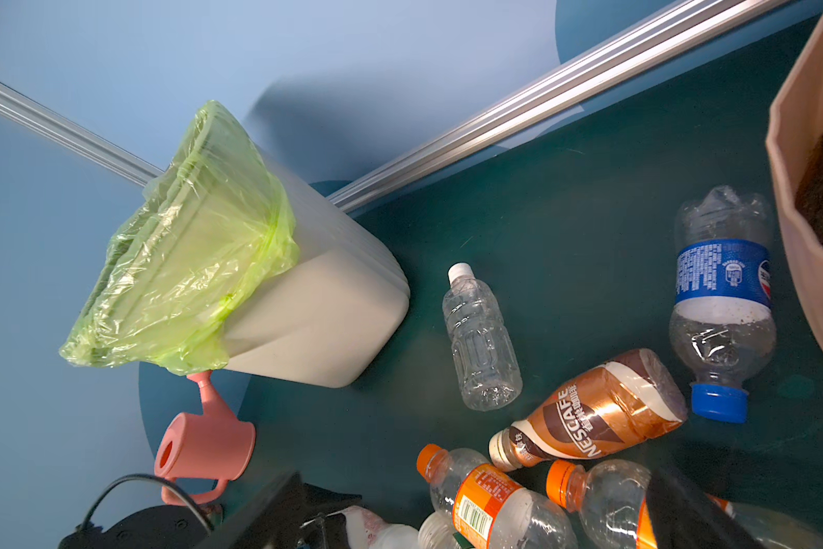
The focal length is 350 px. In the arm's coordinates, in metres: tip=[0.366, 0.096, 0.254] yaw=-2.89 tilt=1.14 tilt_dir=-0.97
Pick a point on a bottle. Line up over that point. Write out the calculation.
Bottle: pixel (486, 365)
Spot straight below the gripper: (632, 507)
Offset right in the image ≈ -0.105 m
Offset up in the image ≈ 0.113 m
Image right, in the arm's axes = (cos(yaw), sin(yaw)) = (cos(-2.89), sin(-2.89)) = (-0.969, -0.249)
Image up, in the arm's axes = (-sin(yaw), cos(yaw)) = (0.249, -0.969)
Move = offset right × image right + offset up × image up = -0.105 × (-0.969, -0.249) + 0.113 × (0.249, -0.969) = (0.130, -0.083) m
New position = tip + move = (0.366, 0.096) + (0.130, -0.083) = (0.496, 0.013) m
Length of the move = √(0.130² + (-0.083)²) = 0.154 m
Already lined up (within 0.02 m)? 0.154 ≥ 0.02, so no
